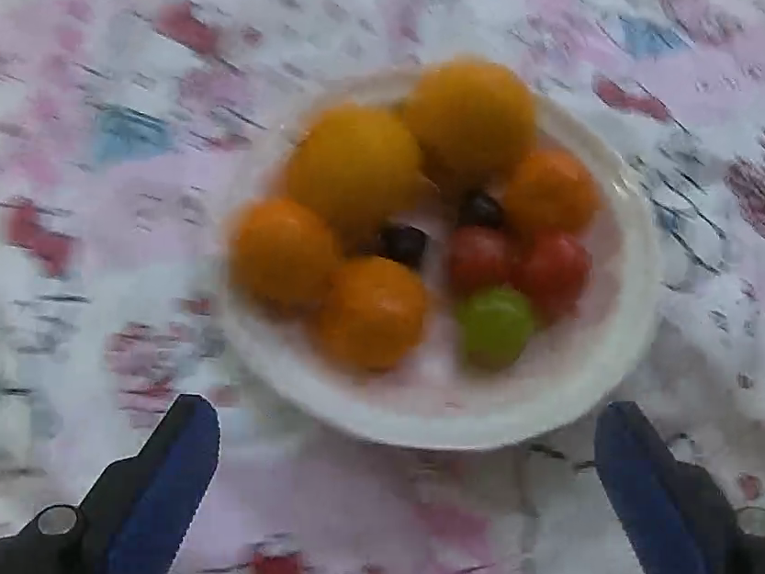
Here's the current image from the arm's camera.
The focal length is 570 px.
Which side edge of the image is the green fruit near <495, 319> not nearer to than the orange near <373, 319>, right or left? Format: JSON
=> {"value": "left"}
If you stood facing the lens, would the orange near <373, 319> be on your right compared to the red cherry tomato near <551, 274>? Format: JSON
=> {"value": "yes"}
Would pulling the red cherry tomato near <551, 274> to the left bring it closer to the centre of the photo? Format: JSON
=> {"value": "yes"}
